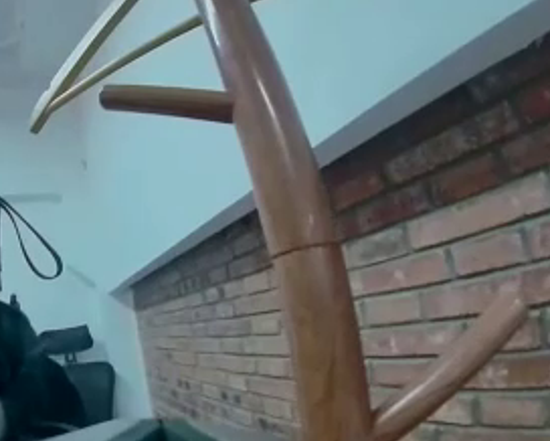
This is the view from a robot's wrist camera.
Camera-to-surface at (221,302) range?
roughly 3.2 feet
Need depth of the coat stand at (284,219) from the camera.
roughly 0.5 feet
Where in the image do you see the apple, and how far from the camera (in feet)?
There isn't an apple in this view.
What's the z-distance of the surface at (441,263) from the camera?
roughly 1.7 feet
